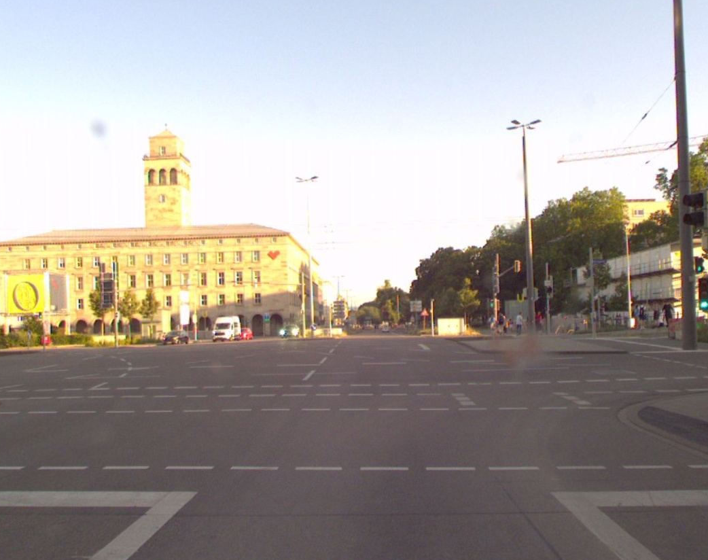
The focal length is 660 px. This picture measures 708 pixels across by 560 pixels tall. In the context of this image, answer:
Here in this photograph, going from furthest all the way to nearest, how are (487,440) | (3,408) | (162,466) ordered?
(3,408) > (487,440) > (162,466)

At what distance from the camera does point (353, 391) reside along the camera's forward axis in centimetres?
1462

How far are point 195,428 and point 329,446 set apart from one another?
264cm

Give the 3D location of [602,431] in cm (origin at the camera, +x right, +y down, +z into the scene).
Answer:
(350, 212, 914)

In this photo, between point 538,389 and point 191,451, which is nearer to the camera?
point 191,451

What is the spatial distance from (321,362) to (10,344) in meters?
57.4

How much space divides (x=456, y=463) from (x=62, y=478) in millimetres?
4211

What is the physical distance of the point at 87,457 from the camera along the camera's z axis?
790cm

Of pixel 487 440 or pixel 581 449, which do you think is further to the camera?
pixel 487 440

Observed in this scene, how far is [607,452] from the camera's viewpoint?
305 inches

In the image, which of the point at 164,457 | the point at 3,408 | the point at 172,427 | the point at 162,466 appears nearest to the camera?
the point at 162,466

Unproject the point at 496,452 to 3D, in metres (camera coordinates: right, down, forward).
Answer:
(1.73, 2.08, 7.90)

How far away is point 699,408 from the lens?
1093 cm

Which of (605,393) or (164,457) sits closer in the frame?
(164,457)

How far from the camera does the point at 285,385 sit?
16419 millimetres

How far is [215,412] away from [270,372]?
8.43 m

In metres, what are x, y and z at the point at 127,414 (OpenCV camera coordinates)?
(-3.99, 2.37, 11.54)

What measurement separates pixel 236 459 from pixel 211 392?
7.71 m

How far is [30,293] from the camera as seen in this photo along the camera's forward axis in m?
75.3

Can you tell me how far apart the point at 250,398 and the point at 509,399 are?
5.31m

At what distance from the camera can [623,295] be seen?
69296 millimetres

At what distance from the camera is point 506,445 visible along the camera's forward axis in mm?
8234

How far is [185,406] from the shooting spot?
12.6 metres
